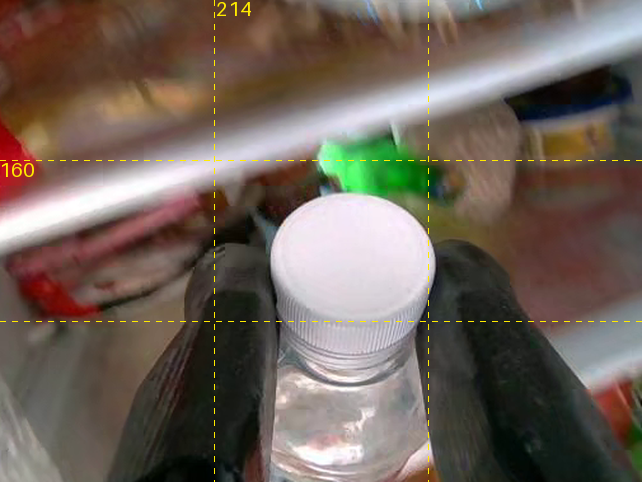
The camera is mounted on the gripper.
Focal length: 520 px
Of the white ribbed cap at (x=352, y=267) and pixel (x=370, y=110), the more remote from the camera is pixel (x=370, y=110).
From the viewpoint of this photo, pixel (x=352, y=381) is 4 in away.
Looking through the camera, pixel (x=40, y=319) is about 15 in away.
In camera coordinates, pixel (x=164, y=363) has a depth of 3 in.
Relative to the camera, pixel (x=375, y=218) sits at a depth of 4 in.
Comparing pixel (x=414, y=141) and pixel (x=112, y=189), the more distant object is pixel (x=414, y=141).
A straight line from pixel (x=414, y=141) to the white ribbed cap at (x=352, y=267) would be 15 in long.
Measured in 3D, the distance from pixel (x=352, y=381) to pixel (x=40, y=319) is 14 in.
